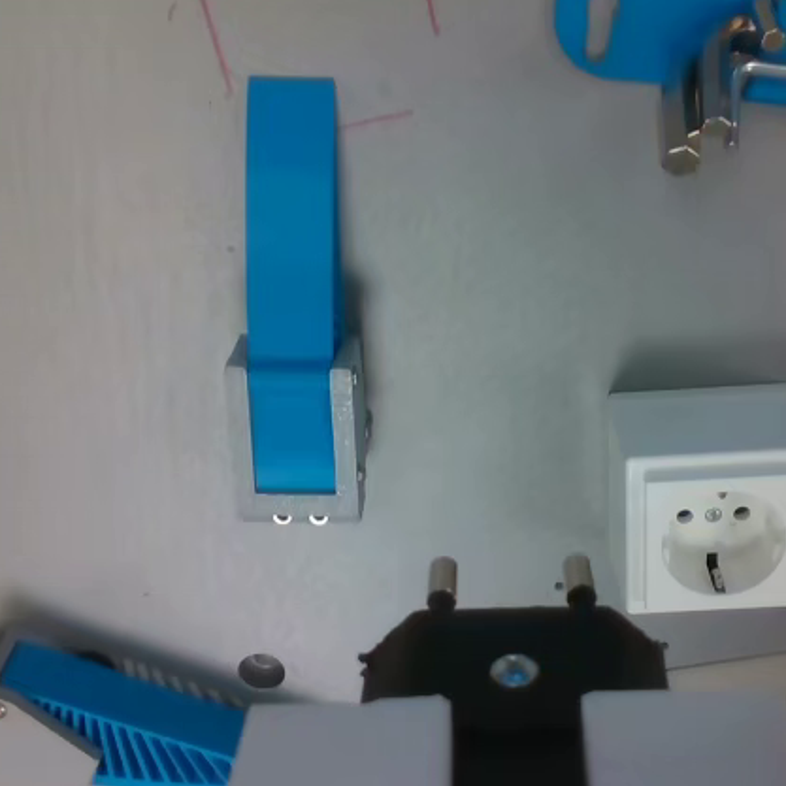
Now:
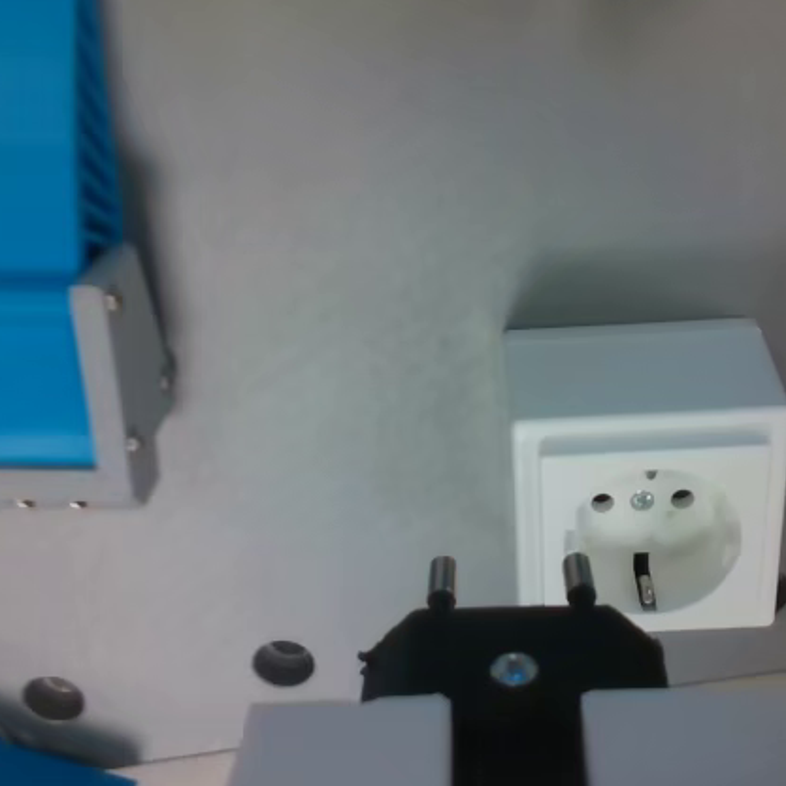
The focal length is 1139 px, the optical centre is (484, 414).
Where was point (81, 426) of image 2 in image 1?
[330, 464]
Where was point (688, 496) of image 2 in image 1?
[746, 511]
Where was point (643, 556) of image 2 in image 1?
[713, 555]
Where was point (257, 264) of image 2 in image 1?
[436, 348]
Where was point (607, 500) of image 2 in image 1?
[688, 514]
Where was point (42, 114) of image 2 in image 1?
[313, 255]
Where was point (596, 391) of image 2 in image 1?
[681, 436]
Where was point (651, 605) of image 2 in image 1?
[721, 589]
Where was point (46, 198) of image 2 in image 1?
[314, 311]
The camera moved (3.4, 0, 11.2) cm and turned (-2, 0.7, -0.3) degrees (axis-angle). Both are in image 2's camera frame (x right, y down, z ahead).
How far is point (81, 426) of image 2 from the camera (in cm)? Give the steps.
Match in image 1: (330, 464)
Lens distortion: small
With the camera's turn undone = (330, 464) rotated by (2, -0.7, 0.3) degrees = (316, 423)
Parallax in x = 316 − 81 = 235 px
Pixels from centre = 316 − 484 = -168 px
Depth = (focal length × move right − pixels from centre × move ahead) ÷ parallax = (1139 × 3.4 − (-168) × 11.2) ÷ 235 = (3872.6 − (-1881.6)) ÷ 235 = 5754.2 ÷ 235 = 24.5 cm
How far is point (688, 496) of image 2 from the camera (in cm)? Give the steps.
Match in image 1: (746, 511)
Lens distortion: small
With the camera's turn undone = (746, 511) rotated by (2, -0.7, 0.3) degrees = (730, 472)
Parallax in x = 730 − 688 = 42 px
Pixels from centre = 730 − 484 = 246 px
Depth = (focal length × move right − pixels from centre × move ahead) ÷ parallax = (1139 × 3.4 − 246 × 11.2) ÷ 42 = (3872.6 − 2755.2) ÷ 42 = 1117.4 ÷ 42 = 26.6 cm
